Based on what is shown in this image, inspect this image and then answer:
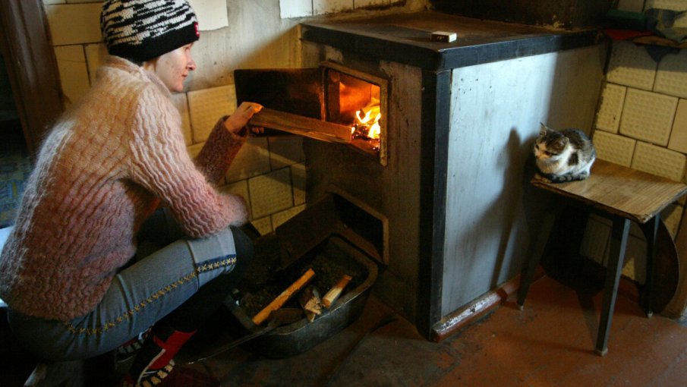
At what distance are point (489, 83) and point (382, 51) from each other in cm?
36

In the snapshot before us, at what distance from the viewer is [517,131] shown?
1685 millimetres

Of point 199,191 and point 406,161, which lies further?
point 406,161

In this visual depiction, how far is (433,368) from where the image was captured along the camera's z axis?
5.50ft

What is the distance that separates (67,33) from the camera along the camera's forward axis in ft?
5.08

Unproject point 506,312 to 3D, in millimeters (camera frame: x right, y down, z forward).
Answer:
(677, 493, 1948)

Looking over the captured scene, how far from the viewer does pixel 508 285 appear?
202 cm

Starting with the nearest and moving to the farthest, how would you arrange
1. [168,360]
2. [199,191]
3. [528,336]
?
[199,191] < [168,360] < [528,336]

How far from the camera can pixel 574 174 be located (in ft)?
5.44

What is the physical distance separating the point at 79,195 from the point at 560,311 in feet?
5.90

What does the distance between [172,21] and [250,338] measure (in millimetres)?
1021

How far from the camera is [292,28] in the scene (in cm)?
199

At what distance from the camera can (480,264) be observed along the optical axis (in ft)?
6.13

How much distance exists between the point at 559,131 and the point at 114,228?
146 centimetres

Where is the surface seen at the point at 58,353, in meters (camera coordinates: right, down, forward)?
(-0.73, 0.41, 1.20)

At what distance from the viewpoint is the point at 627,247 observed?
200cm

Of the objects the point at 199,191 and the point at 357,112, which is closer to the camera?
the point at 199,191

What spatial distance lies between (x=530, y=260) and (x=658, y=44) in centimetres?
89

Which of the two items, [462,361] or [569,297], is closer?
[462,361]

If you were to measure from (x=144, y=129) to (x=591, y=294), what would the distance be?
1.89m

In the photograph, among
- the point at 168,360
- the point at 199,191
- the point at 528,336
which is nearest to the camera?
the point at 199,191

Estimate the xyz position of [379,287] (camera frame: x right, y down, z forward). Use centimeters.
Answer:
(15, 41, 202)

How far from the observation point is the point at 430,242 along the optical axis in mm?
1629
